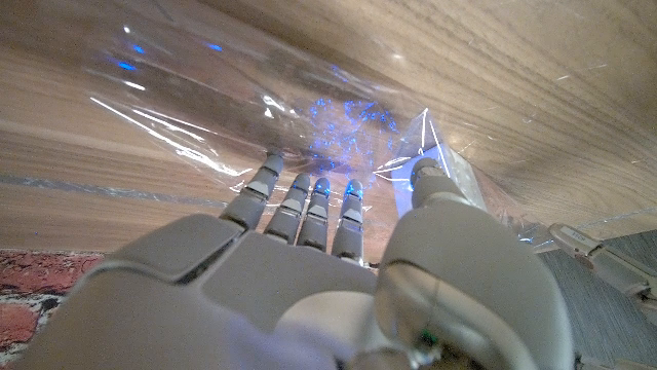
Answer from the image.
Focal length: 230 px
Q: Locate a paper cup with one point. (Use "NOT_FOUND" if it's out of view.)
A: NOT_FOUND
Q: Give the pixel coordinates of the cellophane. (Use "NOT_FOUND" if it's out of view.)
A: (x=307, y=103)
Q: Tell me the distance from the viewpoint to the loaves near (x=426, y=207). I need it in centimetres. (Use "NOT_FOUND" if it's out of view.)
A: NOT_FOUND
